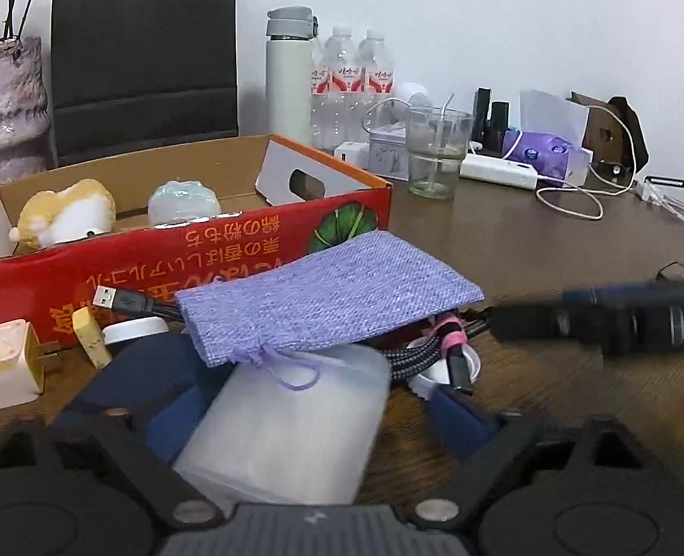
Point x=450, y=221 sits 44.2 cm from the camera.
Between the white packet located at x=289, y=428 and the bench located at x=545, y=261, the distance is 32.3 cm.
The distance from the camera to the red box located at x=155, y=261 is 22.5 cm.
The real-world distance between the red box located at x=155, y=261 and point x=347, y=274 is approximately 11.1 cm.
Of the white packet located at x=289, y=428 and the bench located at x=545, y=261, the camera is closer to the white packet.
